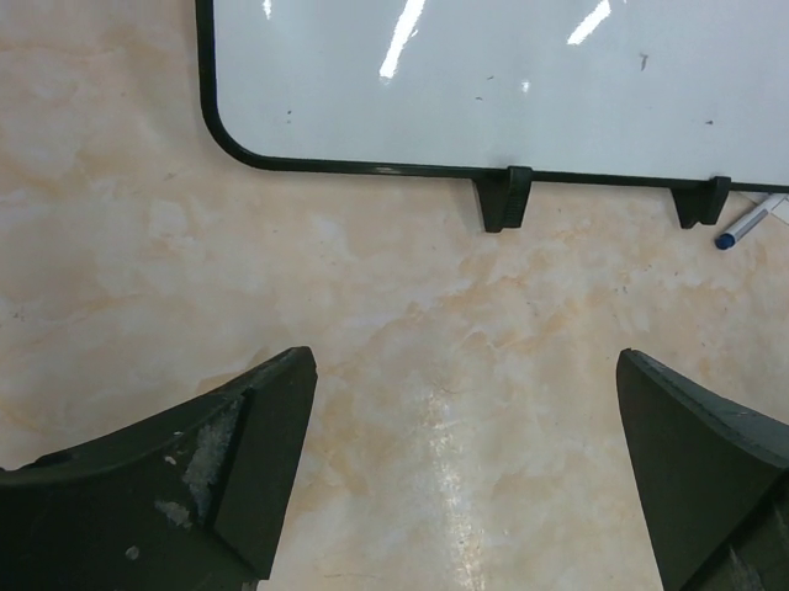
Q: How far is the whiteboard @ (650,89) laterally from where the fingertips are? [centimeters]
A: Probably 9.8 cm right.
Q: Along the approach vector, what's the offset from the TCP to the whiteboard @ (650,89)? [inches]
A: The whiteboard @ (650,89) is 7.0 in ahead.
